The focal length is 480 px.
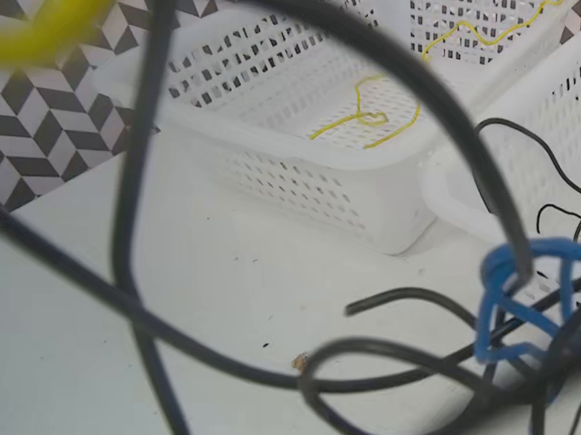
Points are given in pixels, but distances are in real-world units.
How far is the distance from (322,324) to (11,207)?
37.2cm

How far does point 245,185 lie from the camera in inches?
18.09

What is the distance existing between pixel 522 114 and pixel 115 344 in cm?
31.8

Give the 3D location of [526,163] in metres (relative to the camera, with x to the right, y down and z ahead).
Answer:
(0.157, -0.037, 0.301)

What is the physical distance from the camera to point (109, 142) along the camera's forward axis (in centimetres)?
62.9

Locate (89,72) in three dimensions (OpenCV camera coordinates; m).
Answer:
(-0.181, -0.133, 0.605)

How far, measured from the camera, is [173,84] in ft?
1.546

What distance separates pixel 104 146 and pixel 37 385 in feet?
0.958

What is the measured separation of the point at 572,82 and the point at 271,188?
0.249 meters

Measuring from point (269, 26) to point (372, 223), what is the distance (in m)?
0.262

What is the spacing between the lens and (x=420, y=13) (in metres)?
0.562

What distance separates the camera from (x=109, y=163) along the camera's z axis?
613 mm

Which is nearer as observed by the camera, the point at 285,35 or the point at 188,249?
the point at 188,249

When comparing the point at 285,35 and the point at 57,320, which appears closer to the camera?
the point at 57,320

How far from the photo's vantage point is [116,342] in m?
0.401

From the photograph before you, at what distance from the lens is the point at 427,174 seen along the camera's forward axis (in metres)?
0.260

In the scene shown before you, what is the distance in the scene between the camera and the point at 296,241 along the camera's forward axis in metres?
0.415

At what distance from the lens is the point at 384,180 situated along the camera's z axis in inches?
12.46

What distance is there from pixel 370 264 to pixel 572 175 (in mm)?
170

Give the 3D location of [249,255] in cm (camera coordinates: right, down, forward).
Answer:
(-2.7, 3.0, 42.3)
